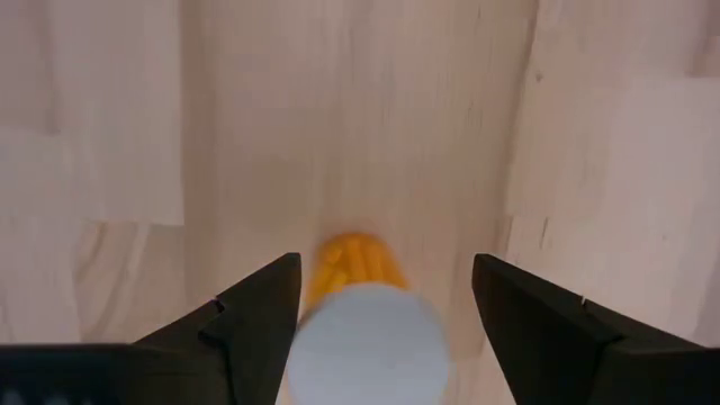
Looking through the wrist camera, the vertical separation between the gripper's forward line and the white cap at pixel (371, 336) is 0.5 cm down.
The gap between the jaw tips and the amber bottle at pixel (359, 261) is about 2.6 cm.
